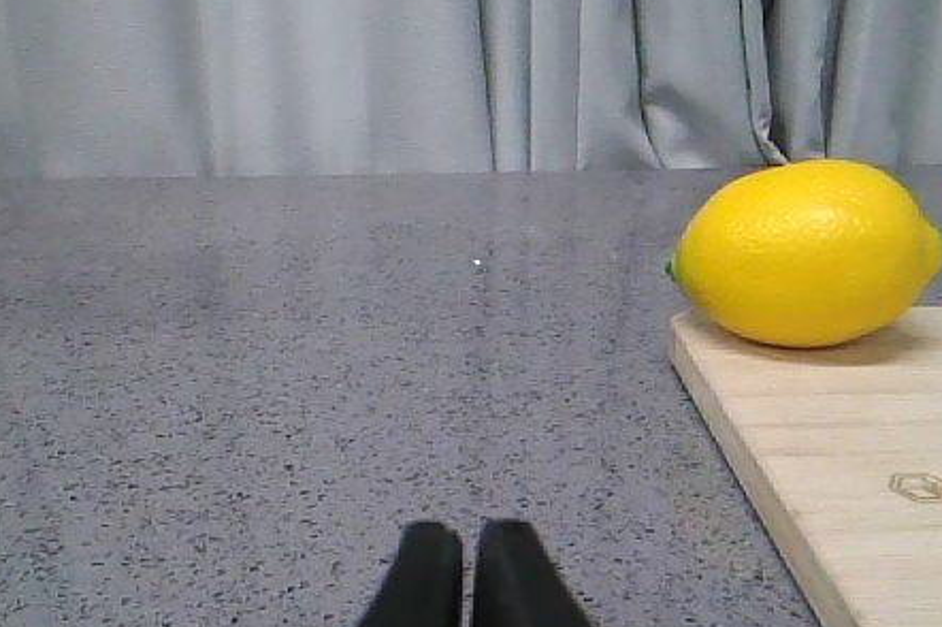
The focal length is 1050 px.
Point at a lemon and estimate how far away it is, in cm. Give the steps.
Pixel: (806, 254)
Edges: (733, 329), (887, 176)
Span in the image = sqrt((887 - 733)^2 + (329 - 176)^2) = 217 px
Real span ≈ 7.3 cm
Distance = focal length * real span / span in the image = 1050 * 7.3 / 217 = 35.3 cm
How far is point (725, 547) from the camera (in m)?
0.299
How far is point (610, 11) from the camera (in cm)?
68.6
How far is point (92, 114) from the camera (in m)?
0.705
